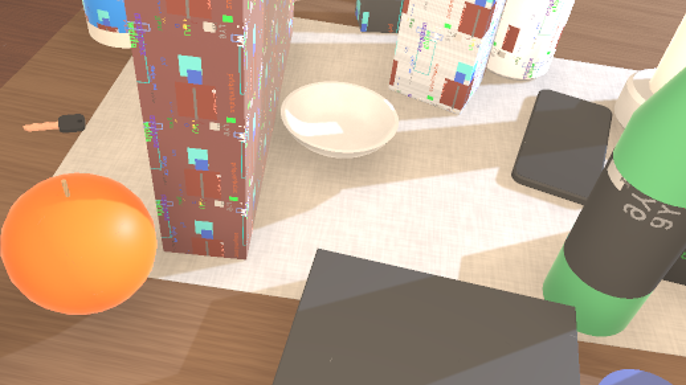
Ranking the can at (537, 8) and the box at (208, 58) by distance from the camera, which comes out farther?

the can

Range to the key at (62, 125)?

0.487 m

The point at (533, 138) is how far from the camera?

0.531 m

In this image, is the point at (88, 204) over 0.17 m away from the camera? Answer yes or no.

yes

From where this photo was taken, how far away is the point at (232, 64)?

0.312 m

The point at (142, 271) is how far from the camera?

0.349 m

